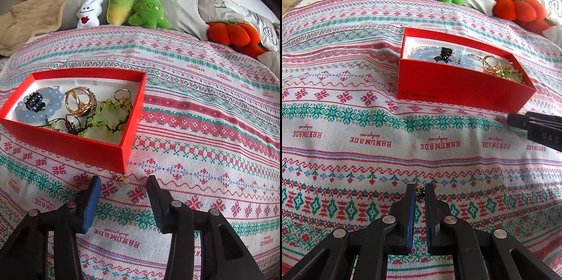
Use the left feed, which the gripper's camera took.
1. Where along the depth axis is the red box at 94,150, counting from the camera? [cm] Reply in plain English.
The distance between the lens and the red box at 94,150 is 9.5 cm.
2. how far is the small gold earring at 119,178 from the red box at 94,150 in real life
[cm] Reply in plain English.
The red box at 94,150 and the small gold earring at 119,178 are 4.4 cm apart.
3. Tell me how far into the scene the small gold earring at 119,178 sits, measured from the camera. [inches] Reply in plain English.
From the viewpoint of this photo, the small gold earring at 119,178 is 4.9 in away.
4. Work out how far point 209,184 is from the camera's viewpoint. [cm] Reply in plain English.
The distance between the lens and point 209,184 is 12.3 cm.
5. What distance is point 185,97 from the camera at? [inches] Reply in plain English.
Point 185,97 is at a depth of 7.2 in.
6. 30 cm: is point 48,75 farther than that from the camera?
No.
